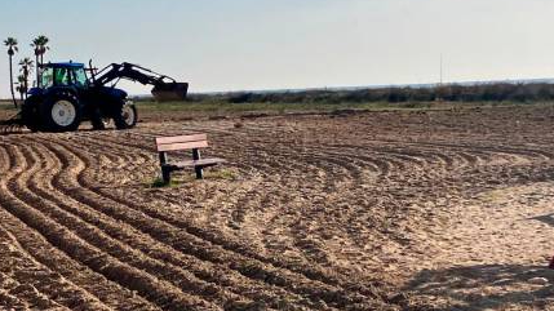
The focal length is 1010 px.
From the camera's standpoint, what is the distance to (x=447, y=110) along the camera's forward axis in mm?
42237

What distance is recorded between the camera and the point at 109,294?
7.31 m

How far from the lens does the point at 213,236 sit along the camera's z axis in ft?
31.9

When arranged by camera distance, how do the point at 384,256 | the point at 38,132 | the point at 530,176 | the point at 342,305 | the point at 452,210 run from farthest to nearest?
the point at 38,132, the point at 530,176, the point at 452,210, the point at 384,256, the point at 342,305

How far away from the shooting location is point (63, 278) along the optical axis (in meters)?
7.94

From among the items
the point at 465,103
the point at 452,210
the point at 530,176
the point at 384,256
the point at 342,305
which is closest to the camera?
the point at 342,305

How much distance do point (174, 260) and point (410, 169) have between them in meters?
8.39

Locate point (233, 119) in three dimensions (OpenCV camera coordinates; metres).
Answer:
(-1.68, -1.38, 38.45)

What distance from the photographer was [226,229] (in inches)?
404

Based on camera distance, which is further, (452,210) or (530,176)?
(530,176)

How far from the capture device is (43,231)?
10276mm

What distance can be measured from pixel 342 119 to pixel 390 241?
26804mm

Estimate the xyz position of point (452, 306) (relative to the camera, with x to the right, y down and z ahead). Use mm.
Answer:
(1168, 1005, 6674)

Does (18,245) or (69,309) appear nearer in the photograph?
(69,309)

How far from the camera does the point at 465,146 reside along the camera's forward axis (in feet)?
67.9

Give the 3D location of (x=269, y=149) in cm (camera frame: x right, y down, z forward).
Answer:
(-17, -14, 2138)

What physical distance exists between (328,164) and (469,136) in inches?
311

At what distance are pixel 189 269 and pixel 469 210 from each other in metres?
4.42

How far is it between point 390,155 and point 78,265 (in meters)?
11.3

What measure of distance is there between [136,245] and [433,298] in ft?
11.0

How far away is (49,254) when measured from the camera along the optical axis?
29.4 ft

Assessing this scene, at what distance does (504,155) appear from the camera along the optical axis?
18.3m
